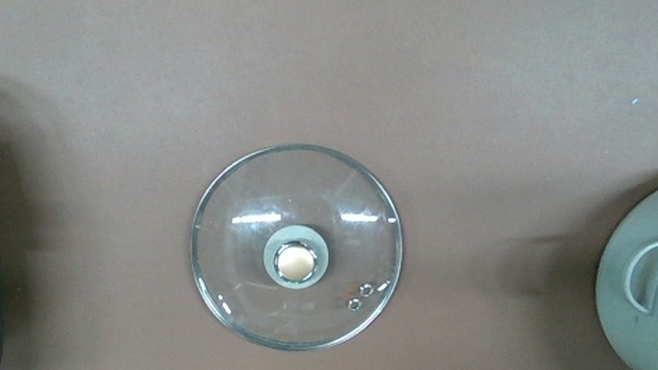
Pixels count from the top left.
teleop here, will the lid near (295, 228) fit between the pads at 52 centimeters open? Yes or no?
yes
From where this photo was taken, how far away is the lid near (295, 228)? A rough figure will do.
Approximately 58 centimeters.
